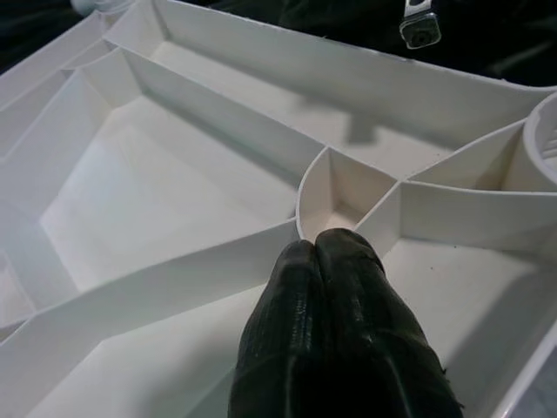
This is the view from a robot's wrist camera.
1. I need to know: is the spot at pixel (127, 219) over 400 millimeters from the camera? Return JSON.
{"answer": false}
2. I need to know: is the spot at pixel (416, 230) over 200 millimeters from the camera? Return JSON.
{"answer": false}
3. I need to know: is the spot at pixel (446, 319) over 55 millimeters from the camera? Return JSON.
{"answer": true}
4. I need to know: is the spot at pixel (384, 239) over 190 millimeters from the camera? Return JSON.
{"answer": false}
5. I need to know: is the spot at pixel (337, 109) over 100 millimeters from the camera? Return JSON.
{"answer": true}
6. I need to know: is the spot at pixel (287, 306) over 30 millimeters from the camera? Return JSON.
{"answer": true}
